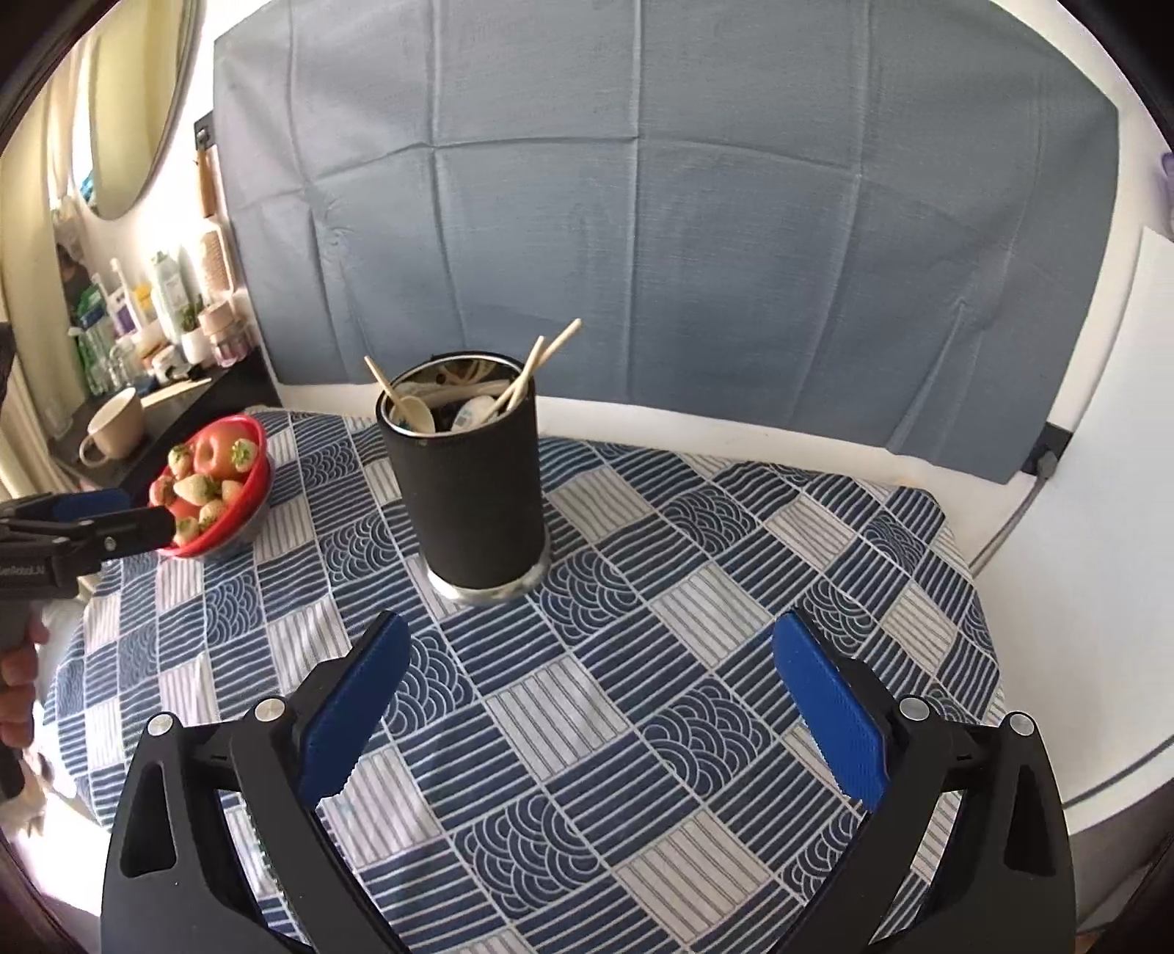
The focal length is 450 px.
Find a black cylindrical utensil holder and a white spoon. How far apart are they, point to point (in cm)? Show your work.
Black cylindrical utensil holder: at (470, 488), depth ≈ 27.1 cm
White spoon: at (413, 412), depth ≈ 30.2 cm
Offset in the image plane ≈ 7.5 cm
Depth offset = 30.2 − 27.1 = 3.1 cm
Total distance = √(offset in the image plane² + depth offset²) = √(7.5² + 3.1²) = 8.1 cm
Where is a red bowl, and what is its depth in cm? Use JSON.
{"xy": [254, 492], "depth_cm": 34.3}
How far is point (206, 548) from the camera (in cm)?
30.2
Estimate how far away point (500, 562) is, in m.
0.33
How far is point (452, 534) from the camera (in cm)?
29.7
